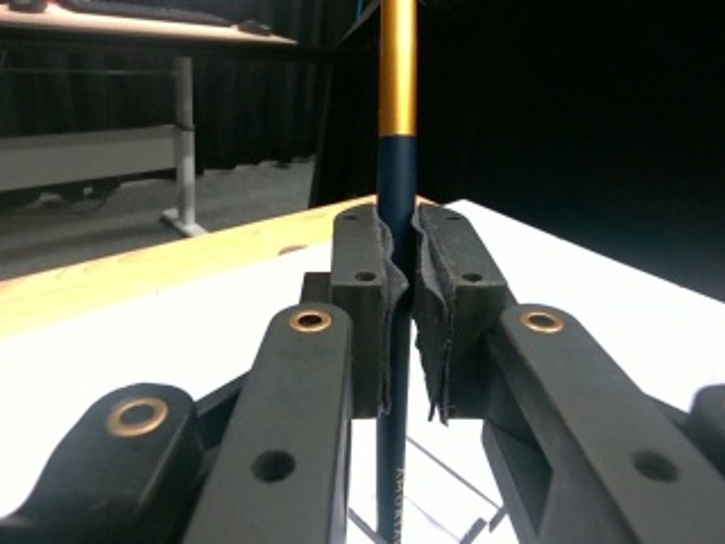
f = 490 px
1. Estimate the true distance between the spot at (x=350, y=157) and the spot at (x=309, y=125). Give it in m.
Approximately 1.19 m.
2. need distance the spot at (x=515, y=168) to the upright brush at (x=395, y=171)
Give it in m.
Approximately 1.03 m.
